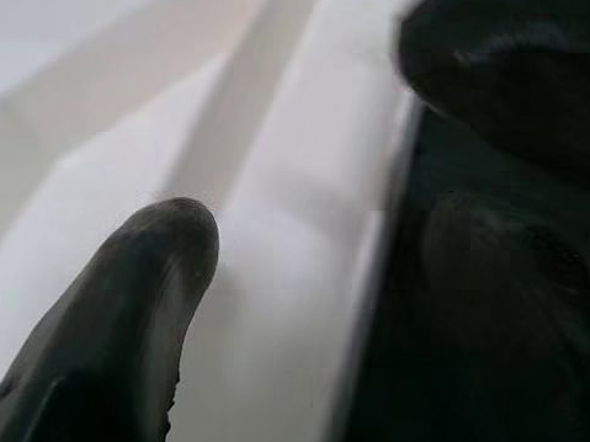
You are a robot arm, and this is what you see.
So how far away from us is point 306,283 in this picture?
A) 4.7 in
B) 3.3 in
A
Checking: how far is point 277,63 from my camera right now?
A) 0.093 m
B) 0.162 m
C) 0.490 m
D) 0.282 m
B
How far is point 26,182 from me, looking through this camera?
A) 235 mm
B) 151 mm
B
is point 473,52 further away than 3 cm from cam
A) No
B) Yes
B
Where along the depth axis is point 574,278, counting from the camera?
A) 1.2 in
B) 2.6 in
B
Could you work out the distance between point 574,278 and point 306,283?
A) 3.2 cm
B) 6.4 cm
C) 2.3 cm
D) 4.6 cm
B
